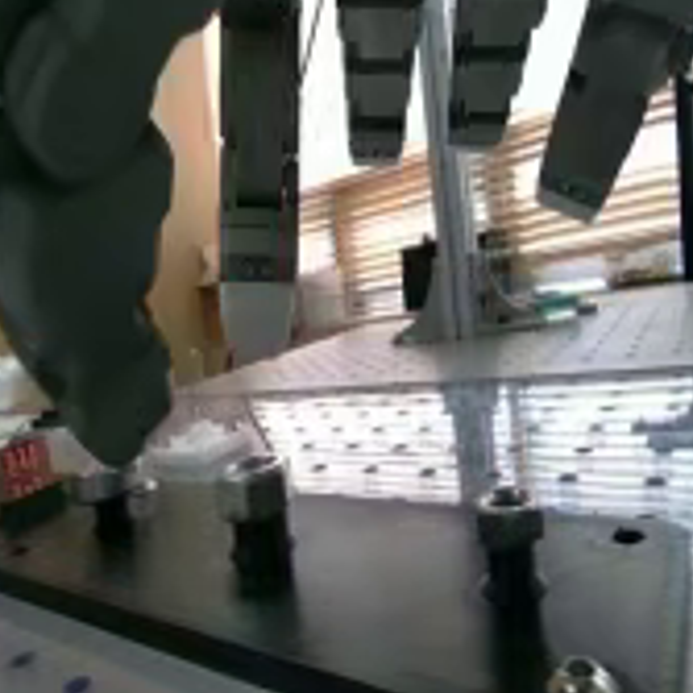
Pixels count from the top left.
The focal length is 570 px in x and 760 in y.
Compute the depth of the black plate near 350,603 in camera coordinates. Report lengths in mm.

122

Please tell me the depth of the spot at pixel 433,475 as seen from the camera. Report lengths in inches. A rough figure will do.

8

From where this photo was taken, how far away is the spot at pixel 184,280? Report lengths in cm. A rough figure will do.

339

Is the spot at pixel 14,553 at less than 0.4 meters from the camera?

Yep.

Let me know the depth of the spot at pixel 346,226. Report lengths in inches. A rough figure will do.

126

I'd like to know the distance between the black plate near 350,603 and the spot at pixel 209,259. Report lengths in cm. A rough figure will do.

351

